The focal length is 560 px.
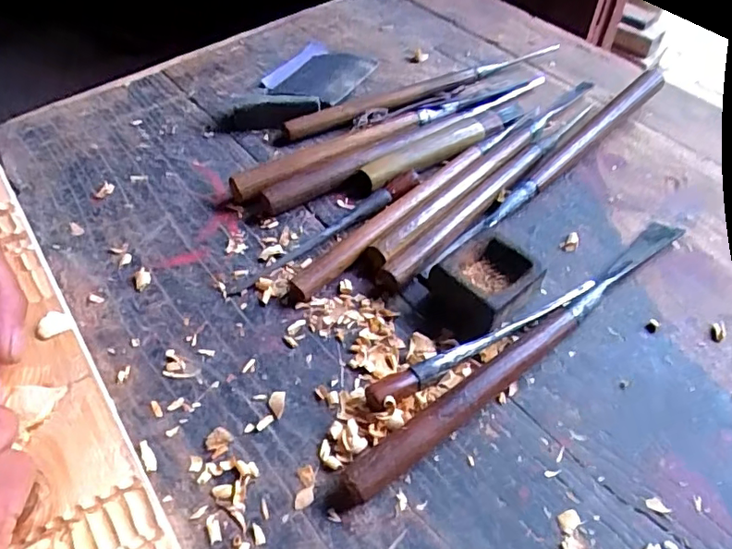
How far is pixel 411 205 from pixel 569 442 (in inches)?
6.67

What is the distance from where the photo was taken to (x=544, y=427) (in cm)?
27.8

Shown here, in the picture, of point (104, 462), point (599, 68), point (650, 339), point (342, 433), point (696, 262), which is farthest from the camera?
point (599, 68)

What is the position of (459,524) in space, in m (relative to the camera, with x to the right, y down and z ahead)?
(0.042, 0.111, 0.249)

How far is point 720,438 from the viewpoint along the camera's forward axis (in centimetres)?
27.3

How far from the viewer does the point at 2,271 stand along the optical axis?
24.2 cm

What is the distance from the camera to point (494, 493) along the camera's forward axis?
258 mm

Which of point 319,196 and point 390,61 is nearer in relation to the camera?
point 319,196

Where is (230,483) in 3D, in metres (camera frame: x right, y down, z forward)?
(-0.062, 0.096, 0.258)

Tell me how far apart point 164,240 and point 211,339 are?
3.45 inches

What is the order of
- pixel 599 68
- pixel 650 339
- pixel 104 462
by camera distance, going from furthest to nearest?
pixel 599 68, pixel 650 339, pixel 104 462

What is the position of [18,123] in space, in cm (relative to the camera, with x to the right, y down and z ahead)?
(-27.6, -12.0, 44.5)

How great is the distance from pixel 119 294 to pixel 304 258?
0.364ft

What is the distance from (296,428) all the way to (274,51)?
1.213ft

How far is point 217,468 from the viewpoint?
0.262 meters

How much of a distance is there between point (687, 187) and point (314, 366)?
285mm

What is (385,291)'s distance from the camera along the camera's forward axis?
1.091 feet

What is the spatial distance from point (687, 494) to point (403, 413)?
5.29 inches

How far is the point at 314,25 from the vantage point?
0.528m

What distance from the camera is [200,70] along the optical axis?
0.496 m

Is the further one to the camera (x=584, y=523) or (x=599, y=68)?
(x=599, y=68)

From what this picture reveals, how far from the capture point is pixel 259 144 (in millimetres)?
429
